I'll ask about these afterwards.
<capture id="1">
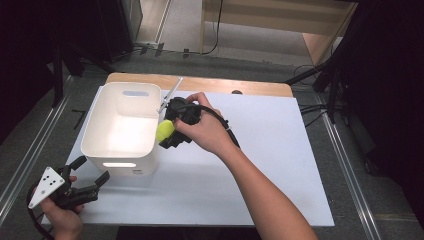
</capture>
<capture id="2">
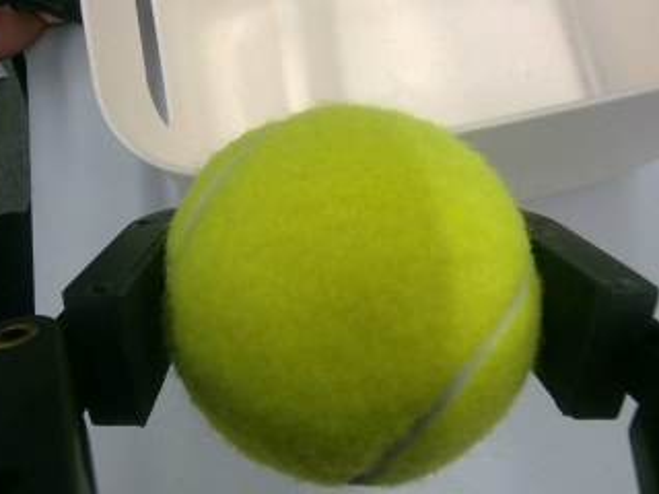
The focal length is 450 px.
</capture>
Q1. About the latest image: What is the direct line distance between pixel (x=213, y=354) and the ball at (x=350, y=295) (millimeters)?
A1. 24 mm

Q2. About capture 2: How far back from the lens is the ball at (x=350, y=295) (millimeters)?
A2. 65 mm

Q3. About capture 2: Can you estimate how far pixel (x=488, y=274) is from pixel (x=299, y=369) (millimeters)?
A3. 32 mm

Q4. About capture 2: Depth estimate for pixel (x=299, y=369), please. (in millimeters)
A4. 64 mm

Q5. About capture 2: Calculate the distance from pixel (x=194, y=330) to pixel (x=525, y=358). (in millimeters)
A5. 54 mm

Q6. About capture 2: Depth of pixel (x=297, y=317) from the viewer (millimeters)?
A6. 65 mm

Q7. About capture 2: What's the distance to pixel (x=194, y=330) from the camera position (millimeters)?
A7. 71 mm

